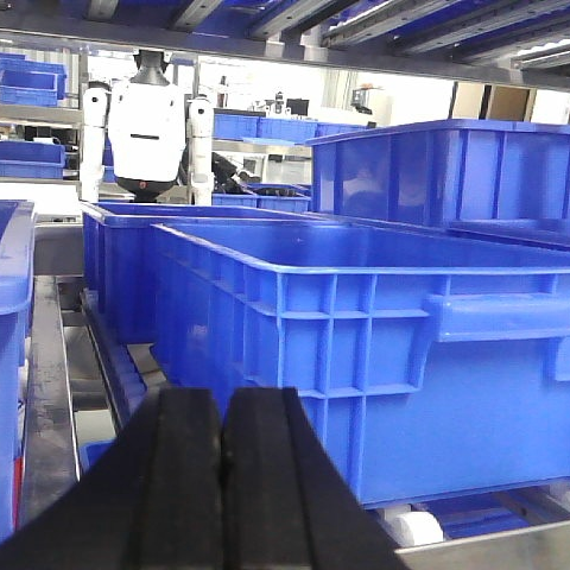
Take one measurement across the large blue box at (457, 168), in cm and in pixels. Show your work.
Physical size: about 13.8 cm
Endpoints: (456, 120), (460, 218)
Size in pixels = sqrt((460 - 456)^2 + (218 - 120)^2) = 98 px
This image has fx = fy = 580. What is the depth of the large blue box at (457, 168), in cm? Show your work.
Depth = focal length * physical size / size in pixels = 580 * 13.8 / 98 = 81.7 cm
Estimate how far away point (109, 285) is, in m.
0.754
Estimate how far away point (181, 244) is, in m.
0.540
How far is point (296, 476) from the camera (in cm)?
8.5
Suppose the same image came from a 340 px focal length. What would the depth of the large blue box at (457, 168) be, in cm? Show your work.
Depth = focal length * physical size / size in pixels = 340 * 13.8 / 98 = 47.9 cm
